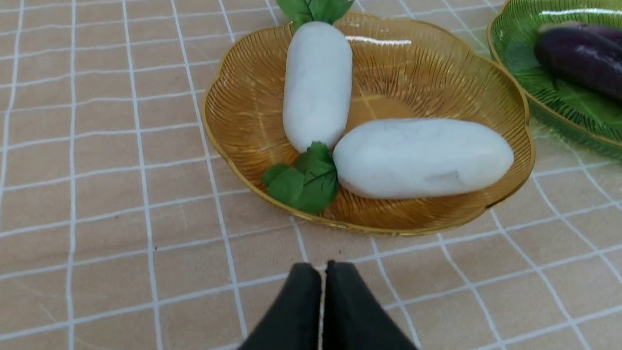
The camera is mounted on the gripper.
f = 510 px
Input: Is it the surface at [518, 65] or the surface at [502, 85] that's farther from the camera?
Output: surface at [518, 65]
Input: what depth is the radishes located at [402, 157] at
Use millimetres.
Output: 342
Input: Please tell me the depth of the surface at [122, 310] as seen from the camera. Use millimetres.
Output: 312
Input: Range to the surface at [494, 298]? Use millimetres.
Output: 332
Input: How far off is the radishes located at [402, 157] from the surface at [502, 85]? Use millimetres.
Output: 140
Input: Does the surface at [1, 109] fall at a range of less than 230 millimeters from the camera? (Y/N)
Output: N.
